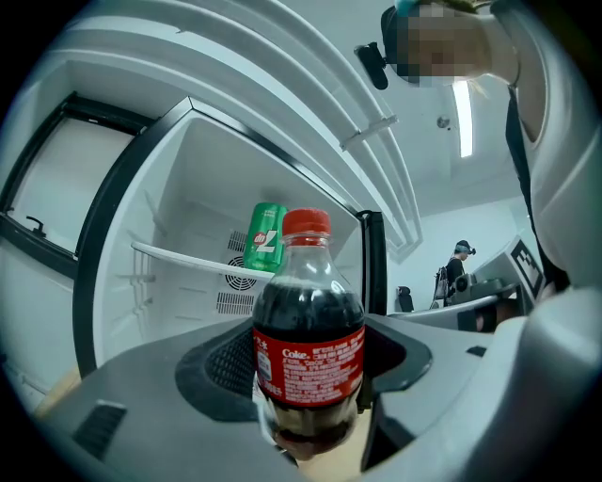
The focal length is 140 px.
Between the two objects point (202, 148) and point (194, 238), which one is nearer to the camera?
point (202, 148)

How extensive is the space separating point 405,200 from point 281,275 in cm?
183.0

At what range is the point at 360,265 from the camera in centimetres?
30.0

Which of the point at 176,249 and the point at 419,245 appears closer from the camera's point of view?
the point at 176,249

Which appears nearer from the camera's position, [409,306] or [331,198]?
[331,198]

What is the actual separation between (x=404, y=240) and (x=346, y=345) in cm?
302.9

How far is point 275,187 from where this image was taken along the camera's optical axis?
0.230m

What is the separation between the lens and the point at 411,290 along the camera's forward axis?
7.117 ft

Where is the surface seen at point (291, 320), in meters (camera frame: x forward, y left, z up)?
(0.066, 0.006, -0.039)

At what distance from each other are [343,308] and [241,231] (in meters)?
0.326

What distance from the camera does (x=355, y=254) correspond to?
31.5 cm

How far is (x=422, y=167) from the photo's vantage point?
2072 mm

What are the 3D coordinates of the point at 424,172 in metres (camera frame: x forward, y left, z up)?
(2.173, -2.468, 1.427)

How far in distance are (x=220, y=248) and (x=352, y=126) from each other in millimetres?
1015

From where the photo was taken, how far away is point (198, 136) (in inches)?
4.99

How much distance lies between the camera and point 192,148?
5.42 inches

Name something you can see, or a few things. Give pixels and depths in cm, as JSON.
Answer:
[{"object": "cola bottle", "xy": [307, 329], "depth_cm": 6.3}]

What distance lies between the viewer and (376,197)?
4.785ft
